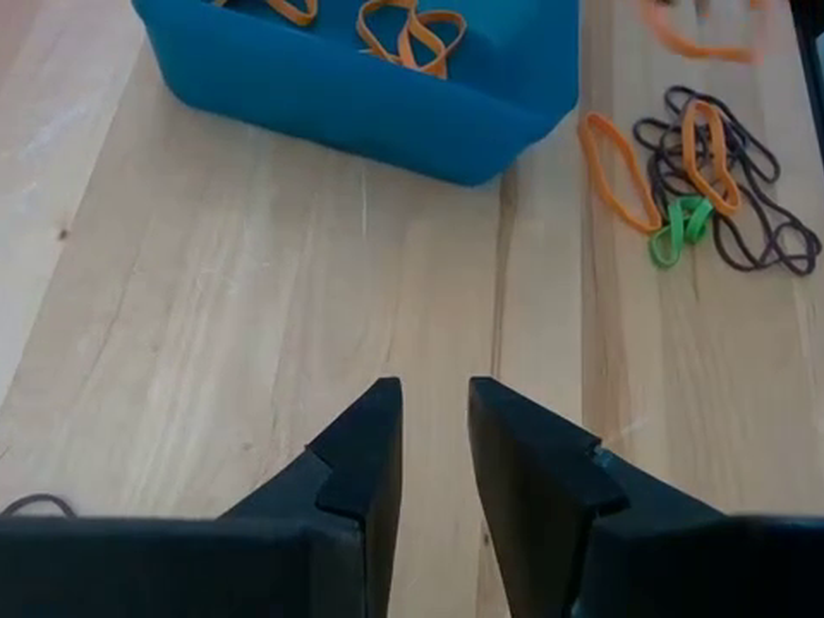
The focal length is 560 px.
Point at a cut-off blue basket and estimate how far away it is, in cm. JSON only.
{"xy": [273, 74], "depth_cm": 22.6}
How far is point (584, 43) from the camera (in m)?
0.346
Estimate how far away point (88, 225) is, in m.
0.228
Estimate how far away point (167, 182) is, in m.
0.243
